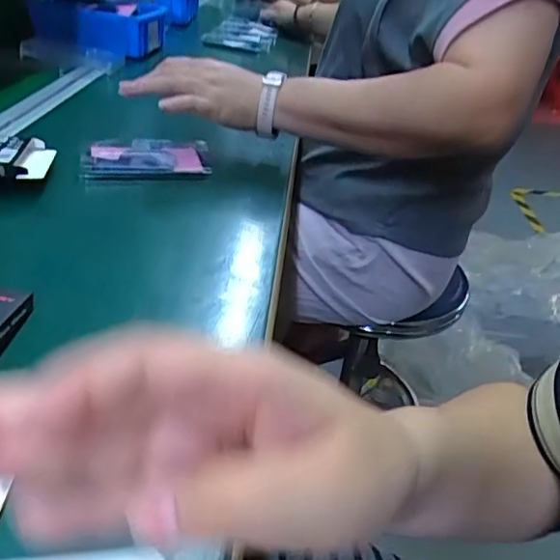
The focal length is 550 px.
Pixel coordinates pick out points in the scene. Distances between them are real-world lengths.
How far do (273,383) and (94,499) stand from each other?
66 mm

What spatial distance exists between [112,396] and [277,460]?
51mm

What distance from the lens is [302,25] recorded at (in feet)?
4.19

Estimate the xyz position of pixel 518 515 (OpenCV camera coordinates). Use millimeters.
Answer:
(130, 129, 299)

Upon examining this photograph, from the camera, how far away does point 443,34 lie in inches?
20.94

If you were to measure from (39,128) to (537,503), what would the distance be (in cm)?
76.3

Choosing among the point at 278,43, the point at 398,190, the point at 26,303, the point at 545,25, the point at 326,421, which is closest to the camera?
the point at 326,421

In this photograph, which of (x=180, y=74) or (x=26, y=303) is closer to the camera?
(x=26, y=303)

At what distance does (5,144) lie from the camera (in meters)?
0.49

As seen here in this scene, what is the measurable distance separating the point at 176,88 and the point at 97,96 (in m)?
0.29

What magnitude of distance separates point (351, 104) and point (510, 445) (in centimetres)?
40.2

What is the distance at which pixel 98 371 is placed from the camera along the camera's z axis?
14.7cm

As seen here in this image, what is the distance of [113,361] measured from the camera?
15.0cm

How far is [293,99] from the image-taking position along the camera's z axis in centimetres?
54.8

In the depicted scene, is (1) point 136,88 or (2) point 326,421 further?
(1) point 136,88

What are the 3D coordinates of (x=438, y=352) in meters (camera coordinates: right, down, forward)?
(0.308, 0.142, 1.060)

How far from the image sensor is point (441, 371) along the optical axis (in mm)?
1087

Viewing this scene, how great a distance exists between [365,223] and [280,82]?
21.7cm

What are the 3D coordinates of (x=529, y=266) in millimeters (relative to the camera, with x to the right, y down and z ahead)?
(631, -33, 1381)

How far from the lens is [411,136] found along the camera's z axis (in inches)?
21.15

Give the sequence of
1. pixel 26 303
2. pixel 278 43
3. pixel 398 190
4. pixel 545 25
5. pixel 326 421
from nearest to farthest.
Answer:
1. pixel 326 421
2. pixel 26 303
3. pixel 545 25
4. pixel 398 190
5. pixel 278 43

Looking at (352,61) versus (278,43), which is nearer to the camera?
(352,61)

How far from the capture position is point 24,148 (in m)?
0.50
